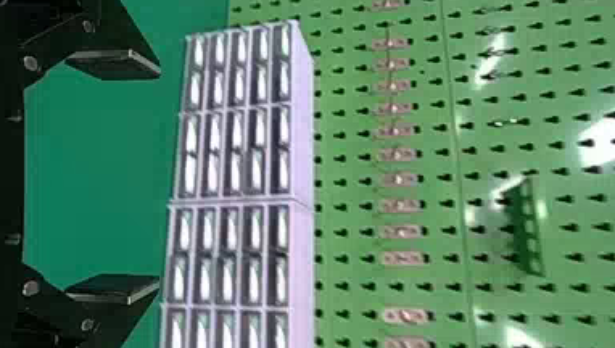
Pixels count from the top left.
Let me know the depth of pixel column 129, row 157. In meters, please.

Around 0.514 meters

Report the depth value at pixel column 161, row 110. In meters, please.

Around 0.595 meters

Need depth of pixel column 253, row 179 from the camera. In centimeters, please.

Around 56.8 centimeters

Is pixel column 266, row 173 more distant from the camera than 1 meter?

No

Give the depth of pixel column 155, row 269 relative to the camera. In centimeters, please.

Around 55.1 centimeters

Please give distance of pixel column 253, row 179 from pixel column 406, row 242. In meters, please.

Around 0.303 meters

